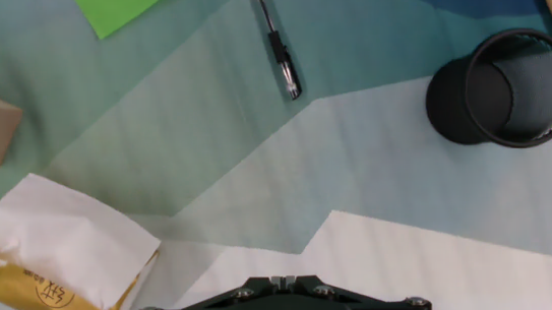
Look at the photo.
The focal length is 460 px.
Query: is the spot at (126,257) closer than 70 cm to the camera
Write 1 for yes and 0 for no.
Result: 1
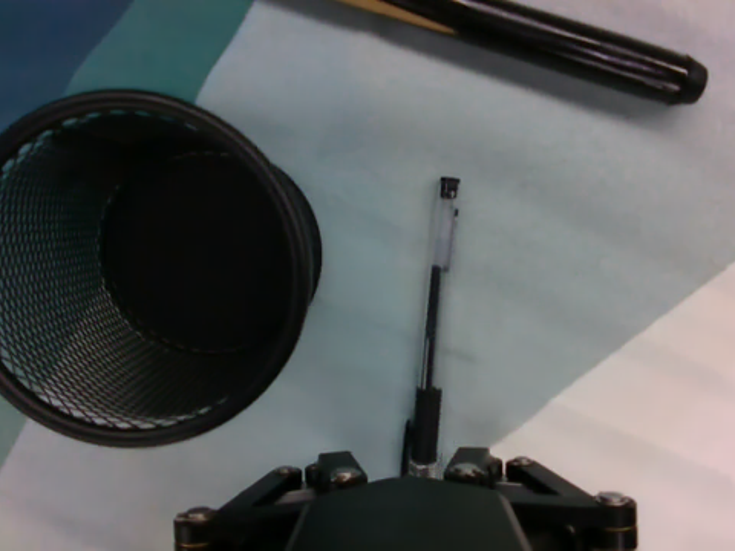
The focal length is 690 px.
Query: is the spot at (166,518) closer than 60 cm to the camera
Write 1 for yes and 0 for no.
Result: 1
